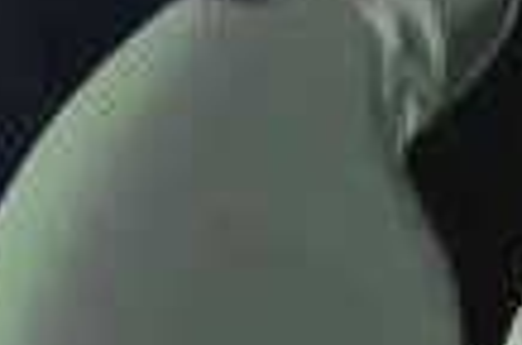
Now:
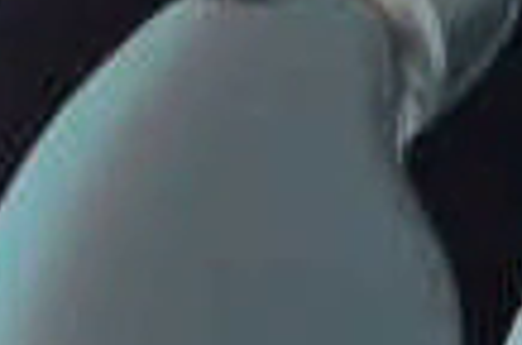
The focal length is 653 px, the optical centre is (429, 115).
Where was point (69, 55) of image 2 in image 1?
[74, 13]
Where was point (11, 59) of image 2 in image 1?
[17, 17]
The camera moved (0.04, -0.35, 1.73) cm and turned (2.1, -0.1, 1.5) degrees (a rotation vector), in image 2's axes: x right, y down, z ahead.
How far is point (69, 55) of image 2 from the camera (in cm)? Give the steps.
In image 1: (74, 13)
Lens distortion: too large to triangulate
Estimated depth ≈ 91.8 cm
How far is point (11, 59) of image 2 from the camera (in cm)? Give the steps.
In image 1: (17, 17)
Lens distortion: too large to triangulate
Estimated depth ≈ 96.6 cm
